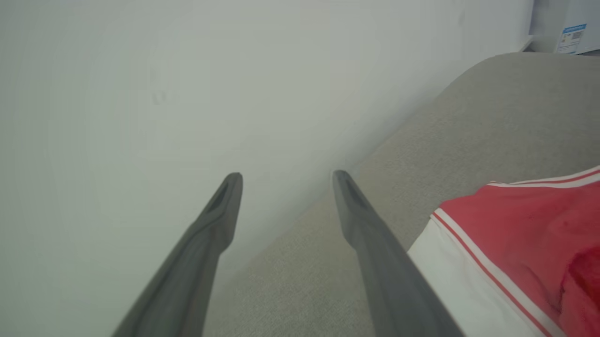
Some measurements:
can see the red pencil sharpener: No.
the wall at pixel (140, 94) depth estimate (inches): 12.3
